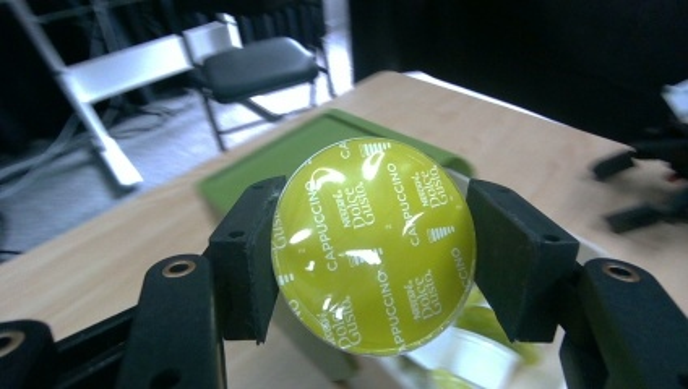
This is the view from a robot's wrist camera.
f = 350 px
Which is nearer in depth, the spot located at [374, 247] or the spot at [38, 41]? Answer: the spot located at [374, 247]
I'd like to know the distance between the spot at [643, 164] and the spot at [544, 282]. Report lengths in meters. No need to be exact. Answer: around 0.46 m
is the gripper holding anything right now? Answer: yes, it's holding a yellow-green coffee capsule between its black fingers.
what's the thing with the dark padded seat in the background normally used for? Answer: sitting on
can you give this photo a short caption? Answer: cappuccino pod in a robot's grip
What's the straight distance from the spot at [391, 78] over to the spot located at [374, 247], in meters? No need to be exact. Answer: around 0.60 m
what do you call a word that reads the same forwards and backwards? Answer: it's called a palindrome.
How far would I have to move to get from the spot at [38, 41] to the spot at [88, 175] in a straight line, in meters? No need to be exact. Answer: around 0.53 m
